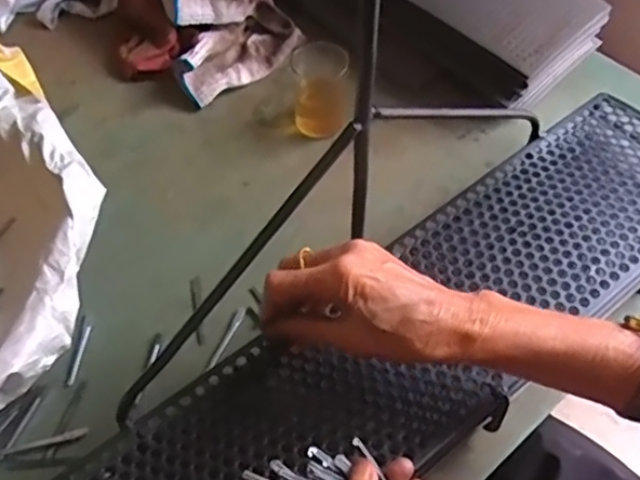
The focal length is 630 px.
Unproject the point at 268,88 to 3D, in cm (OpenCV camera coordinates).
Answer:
(-5.8, -17.3, 71.9)

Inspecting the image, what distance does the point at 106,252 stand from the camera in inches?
23.18

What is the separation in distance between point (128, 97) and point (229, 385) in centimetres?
40.3

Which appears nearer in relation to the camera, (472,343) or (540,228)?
(472,343)

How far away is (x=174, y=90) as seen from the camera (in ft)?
2.308

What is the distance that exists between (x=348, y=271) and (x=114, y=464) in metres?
0.208

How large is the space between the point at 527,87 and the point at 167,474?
19.44 inches

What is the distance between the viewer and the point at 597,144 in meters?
0.561

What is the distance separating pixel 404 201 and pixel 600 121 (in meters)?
0.193

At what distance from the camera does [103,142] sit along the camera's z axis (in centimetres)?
67.4

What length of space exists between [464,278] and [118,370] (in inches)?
11.60

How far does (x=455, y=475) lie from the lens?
47.6 cm

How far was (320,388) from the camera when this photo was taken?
44.7cm

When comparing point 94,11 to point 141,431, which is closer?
point 141,431

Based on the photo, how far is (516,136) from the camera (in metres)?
0.671

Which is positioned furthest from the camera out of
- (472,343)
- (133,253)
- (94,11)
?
(94,11)

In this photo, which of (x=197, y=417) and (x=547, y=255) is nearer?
(x=197, y=417)

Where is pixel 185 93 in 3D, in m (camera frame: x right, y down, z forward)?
(-0.149, -0.162, 0.698)

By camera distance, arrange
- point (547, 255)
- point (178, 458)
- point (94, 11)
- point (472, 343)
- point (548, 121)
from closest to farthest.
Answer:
point (472, 343), point (178, 458), point (547, 255), point (548, 121), point (94, 11)

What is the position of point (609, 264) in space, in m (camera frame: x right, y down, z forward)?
(0.222, 0.019, 0.484)

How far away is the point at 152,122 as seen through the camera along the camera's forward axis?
26.90 inches

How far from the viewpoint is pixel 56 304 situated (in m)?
0.483

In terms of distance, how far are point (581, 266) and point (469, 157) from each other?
0.206 m
